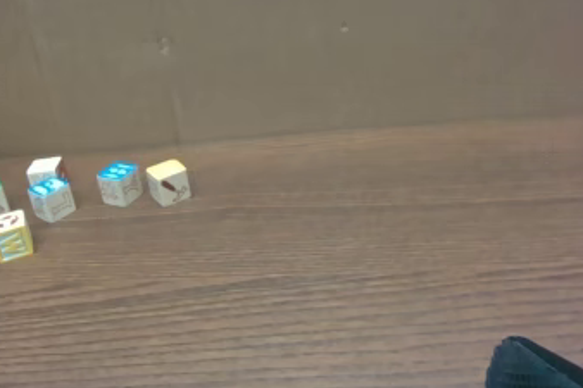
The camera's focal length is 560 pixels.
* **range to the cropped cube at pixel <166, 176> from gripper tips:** 42.5 cm
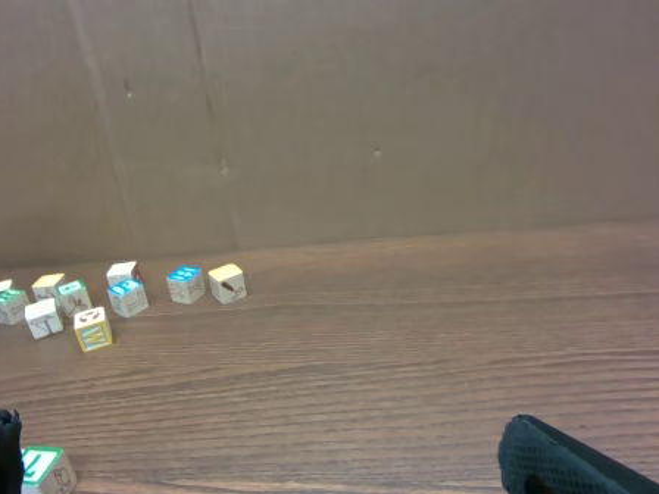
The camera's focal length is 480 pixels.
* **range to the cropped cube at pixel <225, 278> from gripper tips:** 42.4 cm
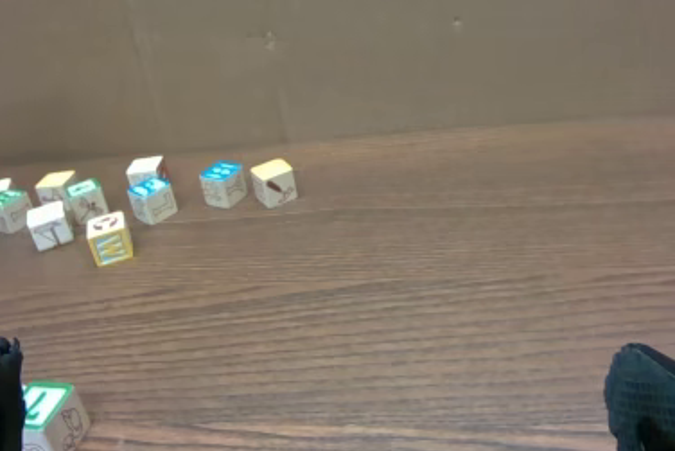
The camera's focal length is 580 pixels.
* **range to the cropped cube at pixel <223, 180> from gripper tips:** 44.4 cm
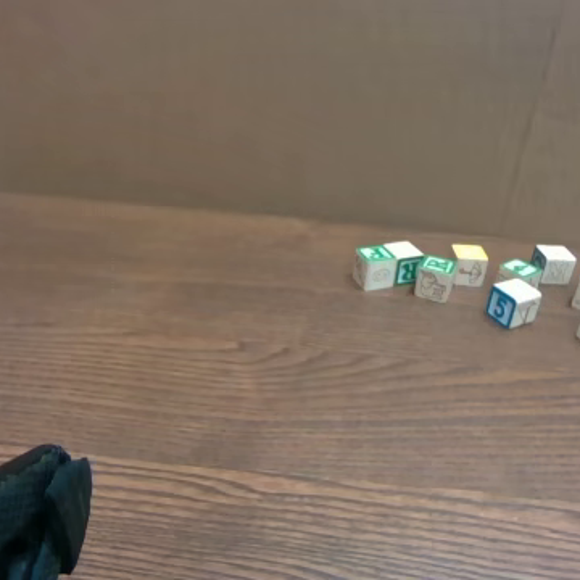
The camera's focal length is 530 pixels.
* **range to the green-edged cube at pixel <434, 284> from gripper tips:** 39.0 cm
